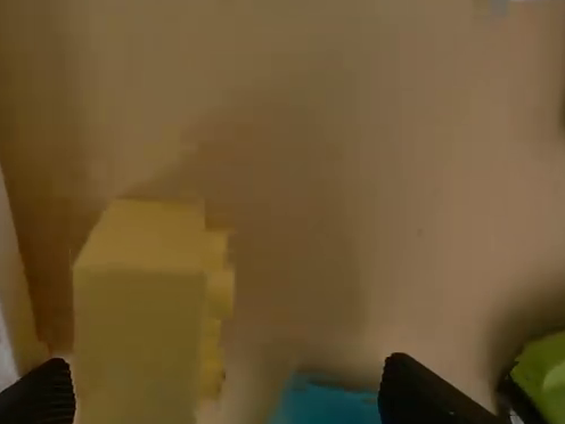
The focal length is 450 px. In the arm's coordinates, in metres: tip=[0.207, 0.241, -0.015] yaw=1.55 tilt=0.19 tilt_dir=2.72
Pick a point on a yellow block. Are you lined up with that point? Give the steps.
Yellow block: at (139, 341)
Going straight down, the gripper lands at: (224, 346)
Gap right in the image ≈ -0.015 m
Gap up in the image ≈ 0.021 m
Image right, in the arm's axes = (cos(yaw), sin(yaw)) = (cos(1.55), sin(1.55)) = (0.021, 1.000)
Image up, in the arm's axes = (-sin(yaw), cos(yaw)) = (-1.000, 0.021)
Move = gap right × image right + gap up × image up = -0.015 × (0.021, 1.000) + 0.021 × (-1.000, 0.021) = (-0.021, -0.015) m
New position = tip + move = (0.207, 0.241) + (-0.021, -0.015) = (0.186, 0.226) m
Distance to move = √((-0.021)² + (-0.015)²) = 0.026 m
Lined up (within 0.02 m)? 0.026 ≥ 0.02, so no
